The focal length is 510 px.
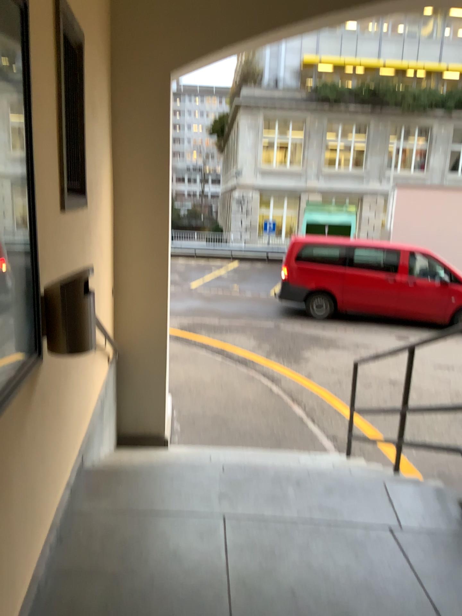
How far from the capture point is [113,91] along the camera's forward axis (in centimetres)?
408

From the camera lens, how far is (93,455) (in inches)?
115

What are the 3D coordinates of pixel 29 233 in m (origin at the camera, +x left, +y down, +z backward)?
(0.60, -0.20, -1.52)

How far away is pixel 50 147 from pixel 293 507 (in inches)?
75.9

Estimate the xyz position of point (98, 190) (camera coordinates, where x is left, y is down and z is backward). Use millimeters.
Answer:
(838, -709, -3240)

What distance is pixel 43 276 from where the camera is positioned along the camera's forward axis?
1988 millimetres

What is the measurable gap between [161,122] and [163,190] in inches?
20.9

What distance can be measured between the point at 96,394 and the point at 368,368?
7.01ft

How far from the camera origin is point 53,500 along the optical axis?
209 centimetres

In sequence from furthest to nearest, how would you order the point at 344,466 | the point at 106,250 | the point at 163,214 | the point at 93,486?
the point at 163,214
the point at 106,250
the point at 344,466
the point at 93,486

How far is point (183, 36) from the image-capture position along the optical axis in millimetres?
4043

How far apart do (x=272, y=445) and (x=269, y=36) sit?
11.0ft

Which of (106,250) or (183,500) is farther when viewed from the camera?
(106,250)

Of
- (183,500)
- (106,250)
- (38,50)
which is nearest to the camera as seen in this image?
(38,50)

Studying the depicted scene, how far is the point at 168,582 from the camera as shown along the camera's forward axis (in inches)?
74.1

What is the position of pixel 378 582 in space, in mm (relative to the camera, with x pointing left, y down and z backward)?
(-569, 1083, -1958)

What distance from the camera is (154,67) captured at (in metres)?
4.04

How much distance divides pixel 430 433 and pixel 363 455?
676mm

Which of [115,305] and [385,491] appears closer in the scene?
[385,491]

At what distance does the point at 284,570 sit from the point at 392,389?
1.97 meters

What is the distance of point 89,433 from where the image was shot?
9.30 feet

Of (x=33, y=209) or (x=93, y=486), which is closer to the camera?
(x=33, y=209)

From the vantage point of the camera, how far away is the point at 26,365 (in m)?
1.59
